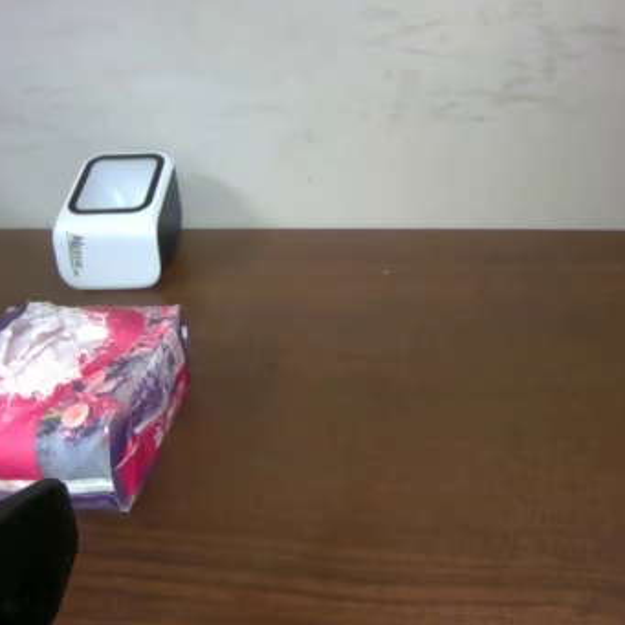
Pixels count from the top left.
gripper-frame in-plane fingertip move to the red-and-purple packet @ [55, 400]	left by 15cm / down by 10cm
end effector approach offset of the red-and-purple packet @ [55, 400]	18cm
